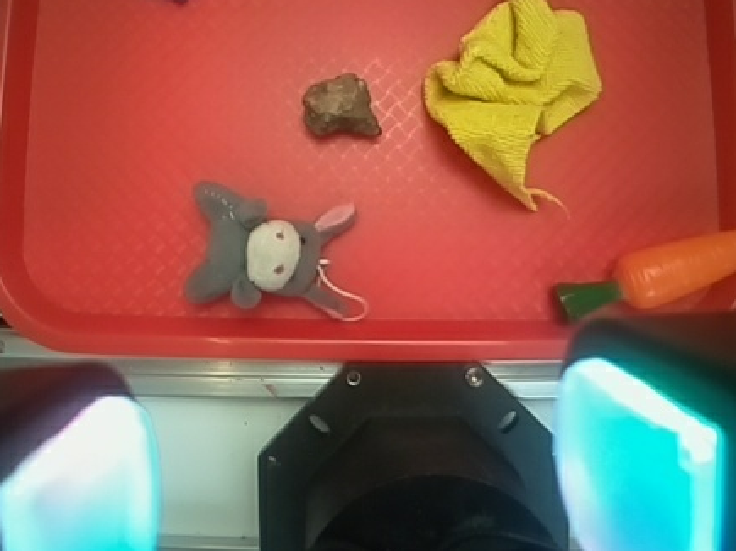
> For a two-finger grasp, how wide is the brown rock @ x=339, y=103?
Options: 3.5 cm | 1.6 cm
3.5 cm
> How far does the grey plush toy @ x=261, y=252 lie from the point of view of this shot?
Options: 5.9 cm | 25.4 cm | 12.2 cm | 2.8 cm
25.4 cm
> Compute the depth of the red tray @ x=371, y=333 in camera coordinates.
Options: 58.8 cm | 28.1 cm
28.1 cm
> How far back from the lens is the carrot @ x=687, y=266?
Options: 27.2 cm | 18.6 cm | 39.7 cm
27.2 cm
